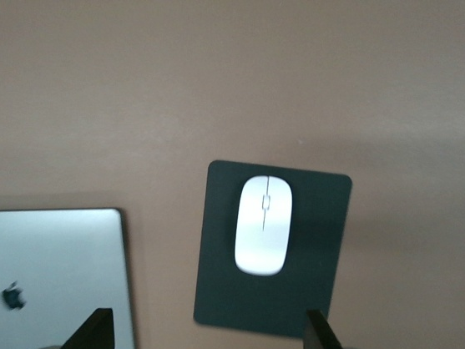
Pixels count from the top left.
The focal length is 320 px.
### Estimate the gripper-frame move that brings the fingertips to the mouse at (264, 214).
4.9 cm right; 3.3 cm up; 19.4 cm forward.

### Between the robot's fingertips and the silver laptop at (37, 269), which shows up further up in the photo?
The silver laptop at (37, 269).

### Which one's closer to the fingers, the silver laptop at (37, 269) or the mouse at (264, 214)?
The mouse.

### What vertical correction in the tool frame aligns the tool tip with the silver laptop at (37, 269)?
3.9 cm down.

